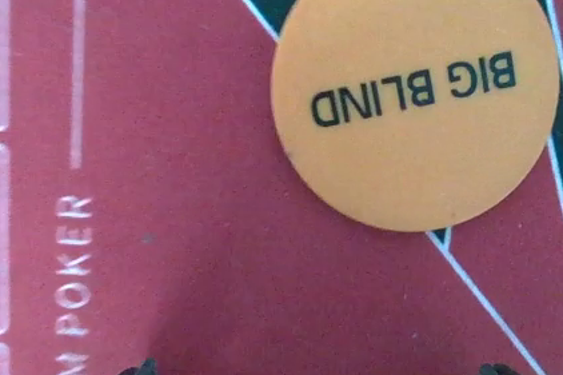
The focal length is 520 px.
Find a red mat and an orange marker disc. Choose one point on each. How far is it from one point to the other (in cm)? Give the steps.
Red mat: pixel (212, 292), depth ≈ 9.6 cm
Orange marker disc: pixel (415, 80), depth ≈ 8.8 cm
Difference across the image ≈ 5.1 cm
Depth difference = 9.6 − 8.8 = 0.8 cm
Total distance = √(difference across the image² + depth difference²) = √(5.1² + 0.8²) = 5.2 cm
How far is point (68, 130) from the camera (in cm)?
9.0
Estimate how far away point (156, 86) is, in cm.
9.0
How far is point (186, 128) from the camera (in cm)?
9.1
